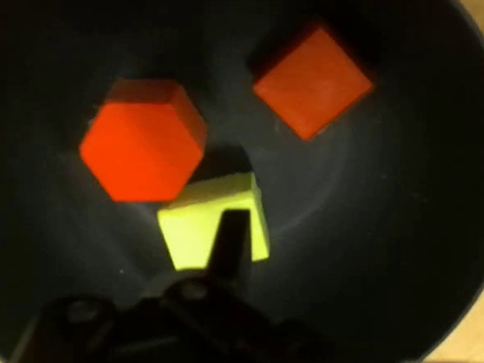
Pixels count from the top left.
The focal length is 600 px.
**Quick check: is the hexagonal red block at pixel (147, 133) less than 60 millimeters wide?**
yes

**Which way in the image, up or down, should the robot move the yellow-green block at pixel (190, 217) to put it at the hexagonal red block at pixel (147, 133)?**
up

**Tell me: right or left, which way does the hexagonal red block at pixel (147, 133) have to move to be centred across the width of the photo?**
right

